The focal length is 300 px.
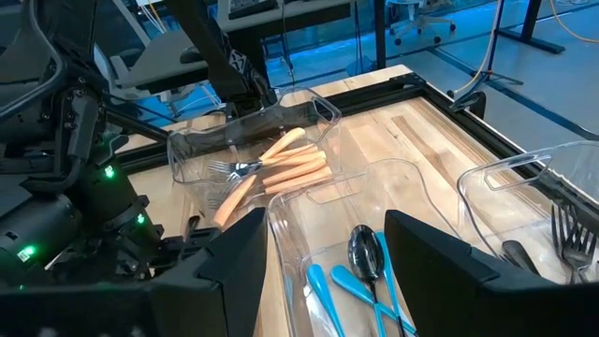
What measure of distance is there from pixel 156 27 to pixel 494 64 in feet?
9.649

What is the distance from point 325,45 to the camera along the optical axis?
3504 mm

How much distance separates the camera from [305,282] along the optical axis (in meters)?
0.363

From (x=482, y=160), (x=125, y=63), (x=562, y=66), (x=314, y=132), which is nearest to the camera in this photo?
(x=482, y=160)

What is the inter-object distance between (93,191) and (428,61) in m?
3.076

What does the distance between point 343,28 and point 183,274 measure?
3686mm

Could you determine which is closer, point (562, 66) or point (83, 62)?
point (83, 62)

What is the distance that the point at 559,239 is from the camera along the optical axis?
34.3 centimetres

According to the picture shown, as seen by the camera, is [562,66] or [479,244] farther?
[562,66]

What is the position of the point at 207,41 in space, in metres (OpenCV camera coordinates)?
(-0.154, -0.198, 0.472)

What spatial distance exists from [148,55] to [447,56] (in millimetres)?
2657

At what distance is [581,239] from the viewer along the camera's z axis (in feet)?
1.103

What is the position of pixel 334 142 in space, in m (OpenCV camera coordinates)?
(0.055, -0.048, 0.576)

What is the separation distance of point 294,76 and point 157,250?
113.13 inches

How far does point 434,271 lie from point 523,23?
12.048 feet

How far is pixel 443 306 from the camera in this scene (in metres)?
0.071

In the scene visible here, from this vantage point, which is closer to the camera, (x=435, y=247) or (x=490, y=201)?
(x=435, y=247)

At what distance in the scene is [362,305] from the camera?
0.329 metres

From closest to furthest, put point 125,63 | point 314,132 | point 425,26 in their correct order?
point 314,132
point 125,63
point 425,26

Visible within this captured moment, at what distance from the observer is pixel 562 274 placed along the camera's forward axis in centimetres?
31.4

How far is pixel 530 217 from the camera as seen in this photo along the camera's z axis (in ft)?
1.228

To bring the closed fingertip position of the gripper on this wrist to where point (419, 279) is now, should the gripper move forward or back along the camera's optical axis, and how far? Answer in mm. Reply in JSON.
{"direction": "back", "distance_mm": 28}

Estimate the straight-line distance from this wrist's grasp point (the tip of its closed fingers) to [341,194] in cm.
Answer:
36.2

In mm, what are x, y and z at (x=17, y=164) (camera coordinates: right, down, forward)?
(-217, -3, 225)

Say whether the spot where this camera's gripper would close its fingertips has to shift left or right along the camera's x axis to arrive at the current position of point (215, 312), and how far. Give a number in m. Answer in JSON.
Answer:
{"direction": "left", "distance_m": 0.027}

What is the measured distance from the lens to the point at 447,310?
2.72 inches

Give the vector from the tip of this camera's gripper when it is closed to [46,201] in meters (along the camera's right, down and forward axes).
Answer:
(-0.207, 0.007, 0.117)
